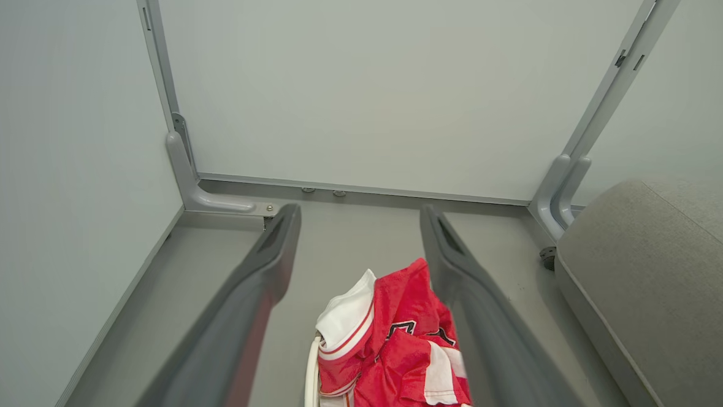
> Distance of point <62, 404> from the lens (inches)?
13.8 inches.
> Camera distance of point <331, 317> (inches)?
16.6 inches.
> How far off is point <62, 404> from point <511, 233> (inches)?
38.8 inches.
> Where along the depth axis is point <392, 378>, counting from the camera (inches)?
15.6 inches.
> Which has the lower depth value, point <524, 347> or point <141, 170>?
Point <524, 347>.
> Tell me how far into the scene point <511, 233> sits, measured from the camera. Measure in inches.
34.3 inches.
> Estimate the distance between the camera and point <381, 301>. Measure in inches.
16.9 inches.
